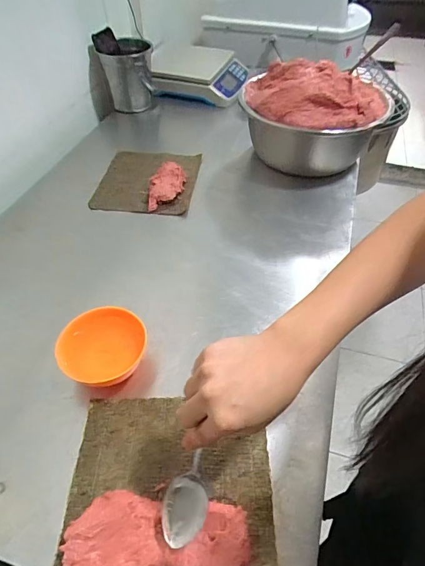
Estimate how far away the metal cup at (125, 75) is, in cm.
93.1
